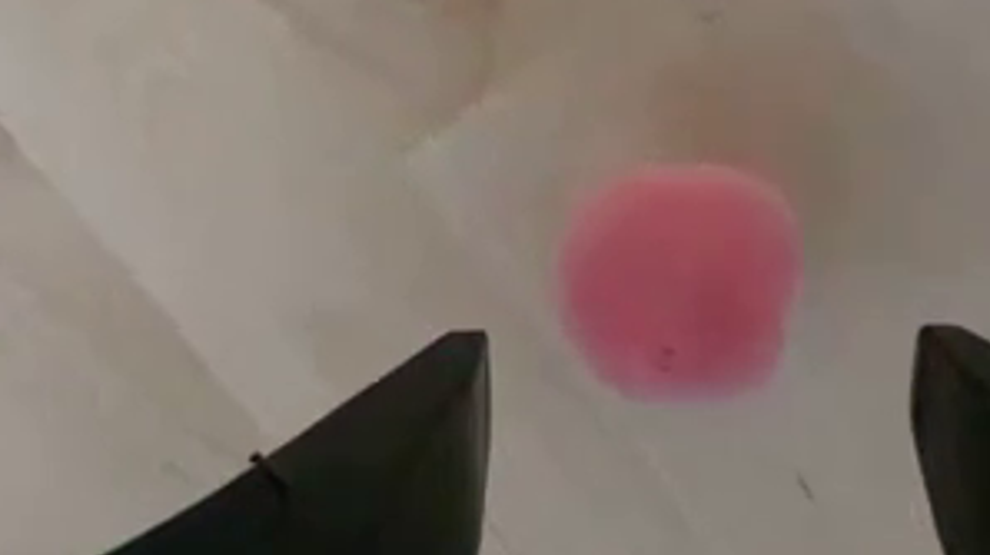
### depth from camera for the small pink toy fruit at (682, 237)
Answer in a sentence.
It's about 0.145 m away.

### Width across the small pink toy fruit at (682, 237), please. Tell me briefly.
Approximately 0.032 m.

